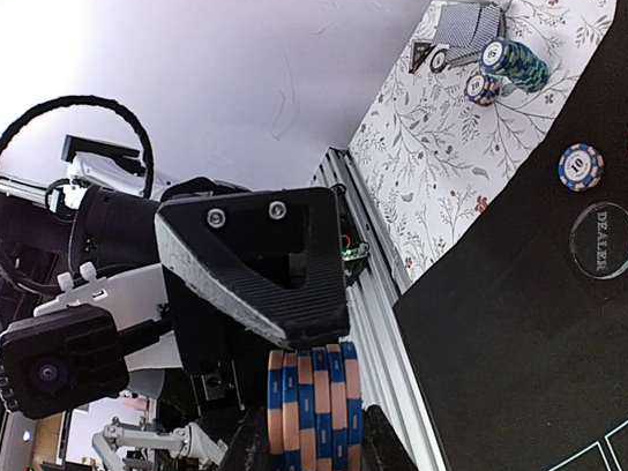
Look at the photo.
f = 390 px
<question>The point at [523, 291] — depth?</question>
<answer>31.6 cm.</answer>
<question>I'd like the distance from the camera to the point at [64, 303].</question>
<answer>13.8 cm.</answer>
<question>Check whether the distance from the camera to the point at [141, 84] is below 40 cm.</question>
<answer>No.</answer>
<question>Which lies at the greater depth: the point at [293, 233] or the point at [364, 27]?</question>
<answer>The point at [364, 27].</answer>
